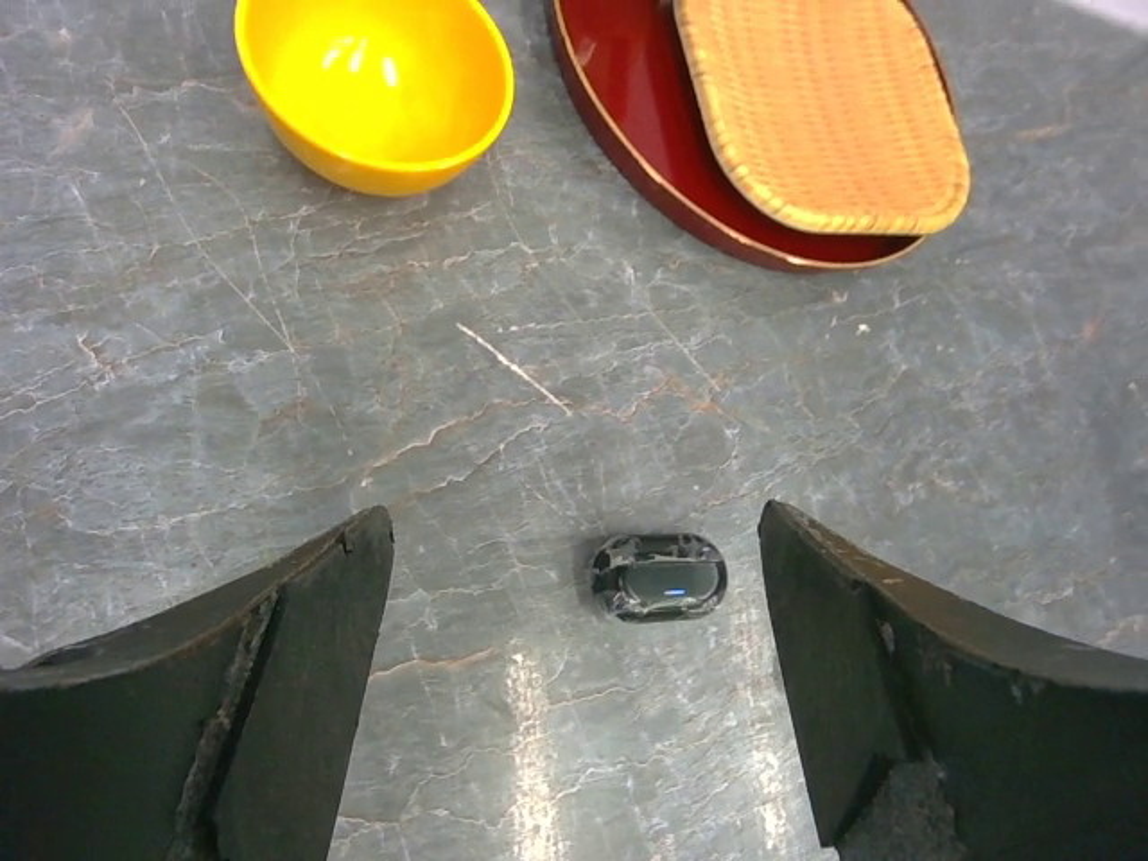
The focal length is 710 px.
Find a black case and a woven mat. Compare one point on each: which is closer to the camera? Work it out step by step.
Black case: pixel (659, 578), depth ≈ 31.1 cm
Woven mat: pixel (818, 108), depth ≈ 45.3 cm
Compare the depths: 31.1 < 45.3
Answer: black case
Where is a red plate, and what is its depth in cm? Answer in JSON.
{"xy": [628, 126], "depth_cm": 39.8}
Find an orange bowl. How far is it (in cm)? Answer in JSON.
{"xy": [375, 81], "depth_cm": 32.3}
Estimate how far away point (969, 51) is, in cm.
56.6
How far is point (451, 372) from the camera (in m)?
0.325
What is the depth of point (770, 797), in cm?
33.2
